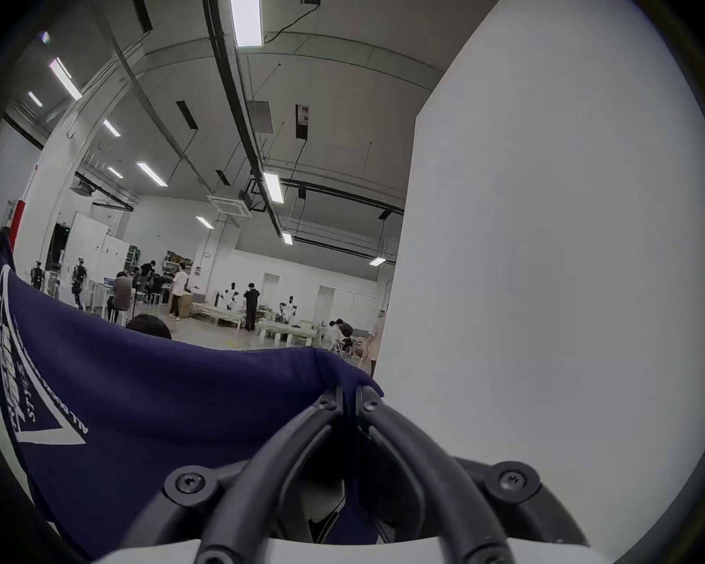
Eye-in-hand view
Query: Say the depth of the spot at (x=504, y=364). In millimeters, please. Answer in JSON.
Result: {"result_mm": 406}
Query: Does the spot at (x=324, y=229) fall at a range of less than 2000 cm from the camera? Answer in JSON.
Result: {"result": true}
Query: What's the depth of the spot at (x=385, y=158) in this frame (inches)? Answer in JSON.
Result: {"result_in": 204.6}
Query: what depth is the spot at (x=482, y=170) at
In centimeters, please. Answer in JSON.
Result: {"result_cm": 63.3}
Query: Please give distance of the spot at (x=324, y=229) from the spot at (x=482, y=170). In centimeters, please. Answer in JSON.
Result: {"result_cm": 871.0}
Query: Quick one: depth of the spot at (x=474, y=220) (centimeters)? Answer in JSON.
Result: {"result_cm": 65.0}
